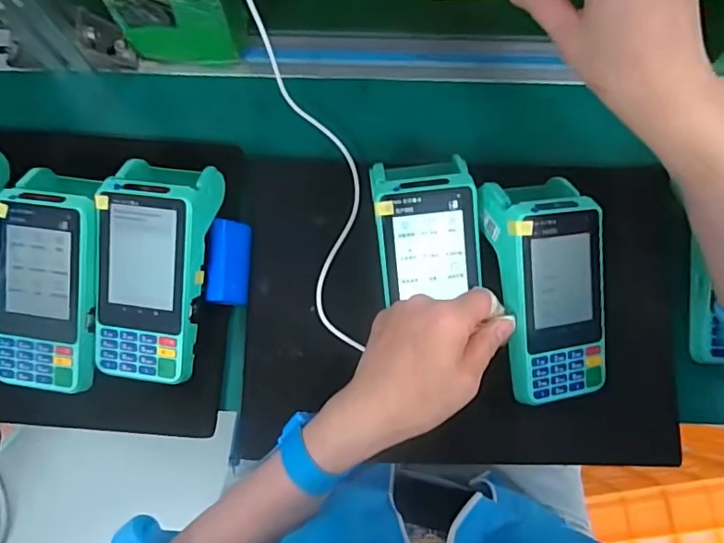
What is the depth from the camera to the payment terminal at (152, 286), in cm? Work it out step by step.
Edge pixels: (165, 167), (136, 381)
Real size across the view ~ 16.8 cm
Size in the image = sqrt((165 - 136)**2 + (381 - 167)**2) = 216 px
Focal length ~ 530 px
Depth = focal length * real size / size in the image = 530 * 16.8 / 216 = 41.2 cm
